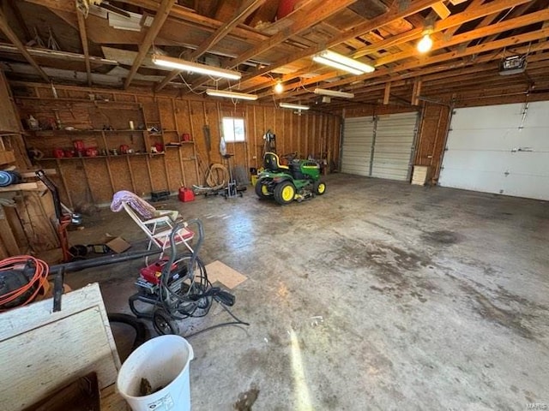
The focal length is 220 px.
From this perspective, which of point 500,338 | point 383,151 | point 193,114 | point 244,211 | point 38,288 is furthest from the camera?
point 383,151

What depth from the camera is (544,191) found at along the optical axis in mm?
5688

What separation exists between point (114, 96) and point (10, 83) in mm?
1602

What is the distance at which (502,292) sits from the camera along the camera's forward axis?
2.37 metres

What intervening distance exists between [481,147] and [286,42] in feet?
22.8

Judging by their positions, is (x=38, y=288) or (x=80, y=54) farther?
(x=80, y=54)

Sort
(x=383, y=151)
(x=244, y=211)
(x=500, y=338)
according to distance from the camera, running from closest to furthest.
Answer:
(x=500, y=338) < (x=244, y=211) < (x=383, y=151)

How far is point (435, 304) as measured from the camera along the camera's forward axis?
7.25 feet

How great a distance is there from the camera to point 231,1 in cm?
225

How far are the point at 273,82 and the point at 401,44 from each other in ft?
8.07

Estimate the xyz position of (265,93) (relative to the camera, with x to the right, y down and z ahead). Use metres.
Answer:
(-0.24, -2.96, 5.75)

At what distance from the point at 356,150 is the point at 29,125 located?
993 cm

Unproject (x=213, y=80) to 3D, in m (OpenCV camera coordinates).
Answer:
(-1.28, -2.63, 4.55)

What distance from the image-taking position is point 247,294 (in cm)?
237

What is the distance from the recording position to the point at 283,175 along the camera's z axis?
536 centimetres

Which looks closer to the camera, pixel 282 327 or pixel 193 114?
pixel 282 327

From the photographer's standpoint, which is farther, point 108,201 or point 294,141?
point 294,141

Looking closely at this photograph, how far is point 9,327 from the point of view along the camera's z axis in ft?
3.36

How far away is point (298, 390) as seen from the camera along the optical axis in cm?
146

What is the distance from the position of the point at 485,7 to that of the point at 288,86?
3646mm

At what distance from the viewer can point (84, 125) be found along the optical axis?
4.88 metres

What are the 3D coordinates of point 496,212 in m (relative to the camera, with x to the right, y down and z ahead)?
(4.91, 0.16, 4.82)

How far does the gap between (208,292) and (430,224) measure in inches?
167
